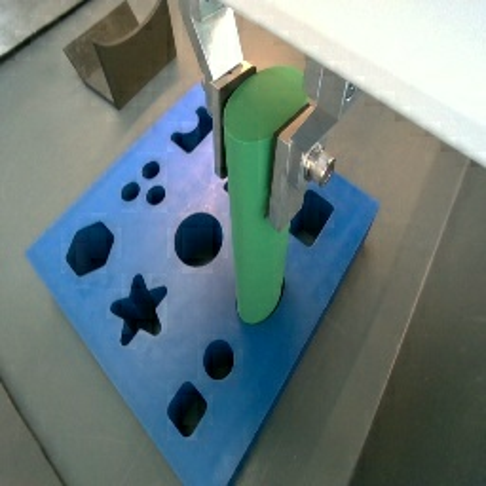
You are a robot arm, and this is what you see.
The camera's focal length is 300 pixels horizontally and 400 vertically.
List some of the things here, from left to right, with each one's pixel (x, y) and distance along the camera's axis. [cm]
- brown curved block: [118, 56]; 38.4 cm
- blue board with holes: [141, 266]; 25.0 cm

